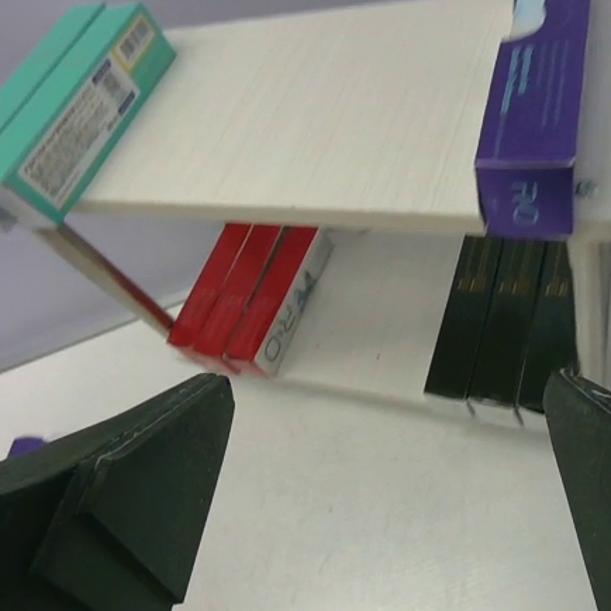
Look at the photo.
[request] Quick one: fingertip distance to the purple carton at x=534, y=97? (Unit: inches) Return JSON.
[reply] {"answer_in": 5.9}
